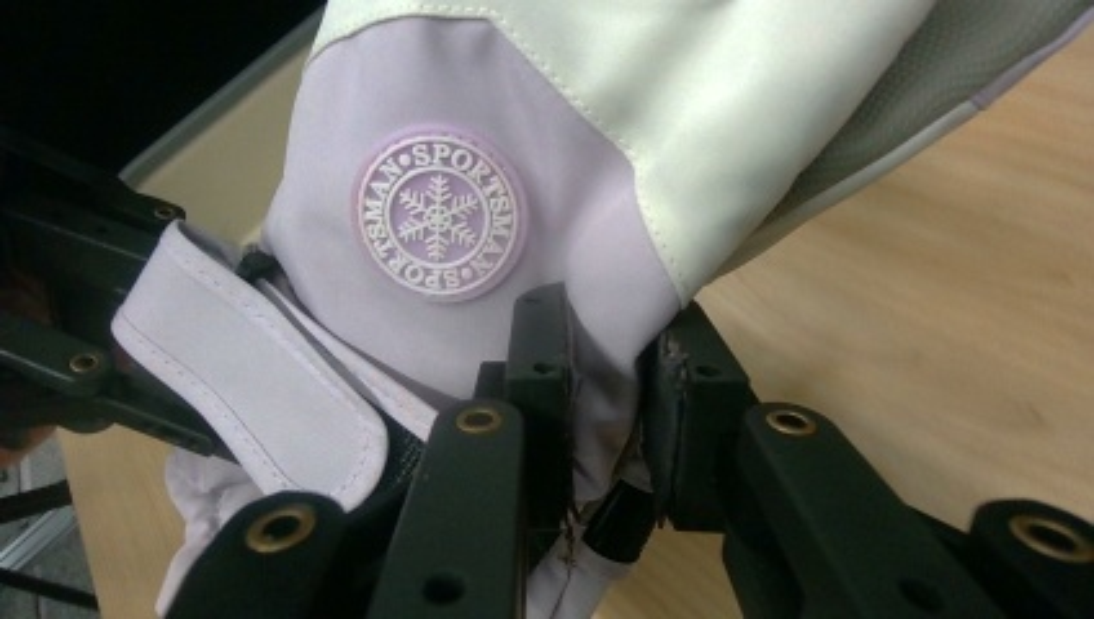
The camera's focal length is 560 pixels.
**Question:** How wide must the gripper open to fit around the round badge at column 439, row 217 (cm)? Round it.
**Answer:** About 3 centimetres

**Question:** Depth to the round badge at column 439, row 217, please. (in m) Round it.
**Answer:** About 0.09 metres

